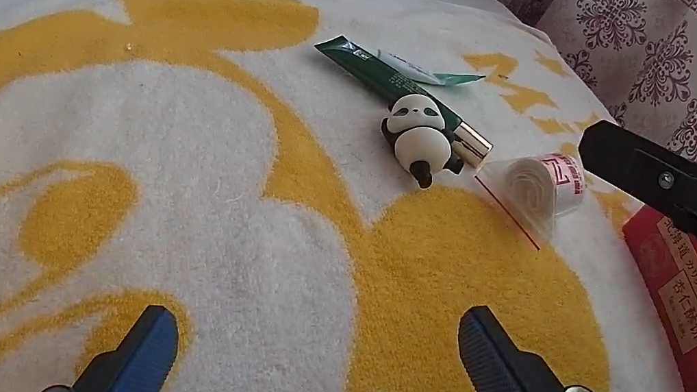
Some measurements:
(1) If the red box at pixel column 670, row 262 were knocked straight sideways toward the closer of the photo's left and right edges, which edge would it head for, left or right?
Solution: right
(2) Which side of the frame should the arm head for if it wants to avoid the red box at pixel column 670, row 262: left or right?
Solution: left
